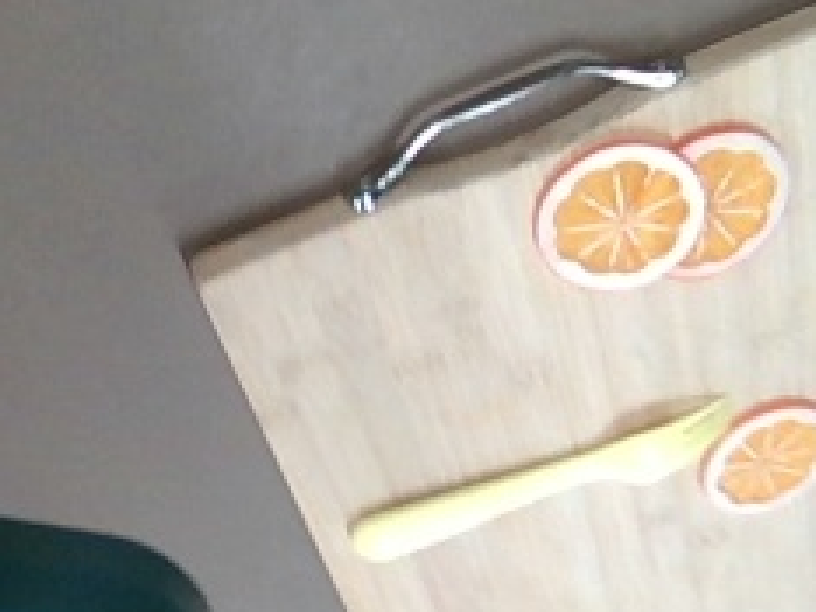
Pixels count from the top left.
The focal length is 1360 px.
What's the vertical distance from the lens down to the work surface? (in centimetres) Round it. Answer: The camera is at 40 cm.
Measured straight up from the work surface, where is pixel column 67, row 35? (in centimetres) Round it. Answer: It's 0 cm up.
